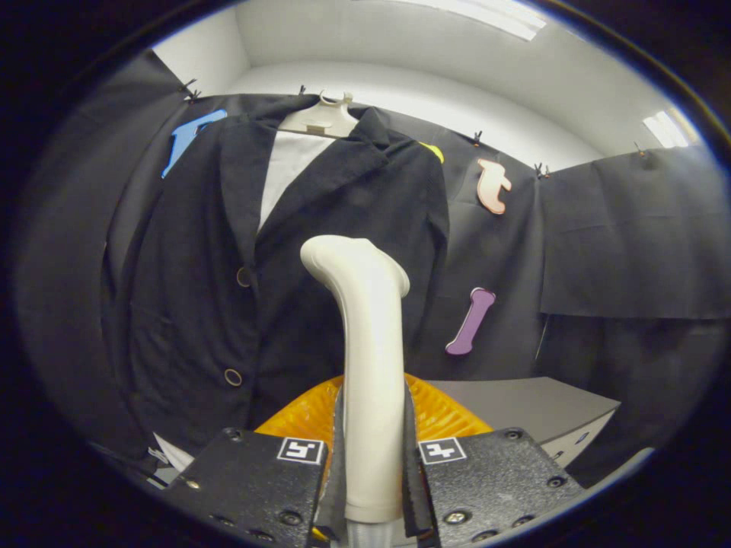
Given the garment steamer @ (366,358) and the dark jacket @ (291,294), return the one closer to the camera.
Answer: the garment steamer
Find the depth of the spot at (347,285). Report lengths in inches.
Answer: 5.5 in
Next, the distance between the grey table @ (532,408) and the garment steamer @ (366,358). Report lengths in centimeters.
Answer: 48.7 cm
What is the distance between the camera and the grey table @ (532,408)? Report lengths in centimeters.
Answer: 33.6 cm
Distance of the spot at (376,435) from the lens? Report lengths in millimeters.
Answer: 83 mm
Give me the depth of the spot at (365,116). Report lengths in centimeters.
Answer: 32.2 cm
